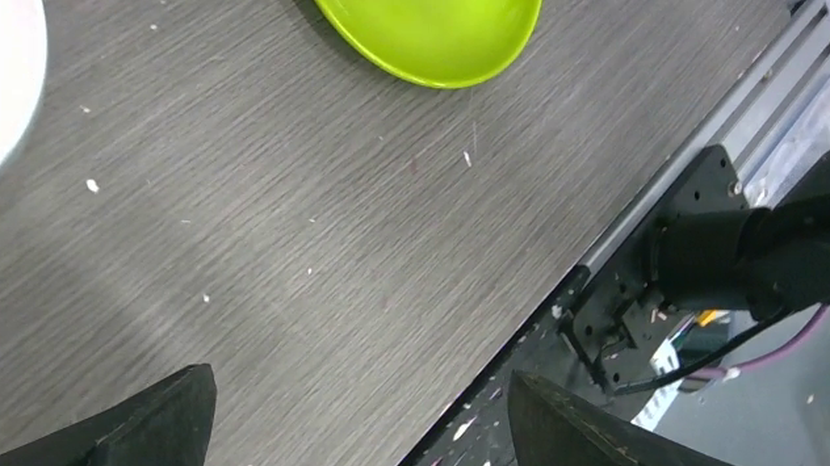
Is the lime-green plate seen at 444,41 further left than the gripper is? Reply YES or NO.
NO
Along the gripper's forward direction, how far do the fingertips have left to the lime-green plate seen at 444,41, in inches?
8.4
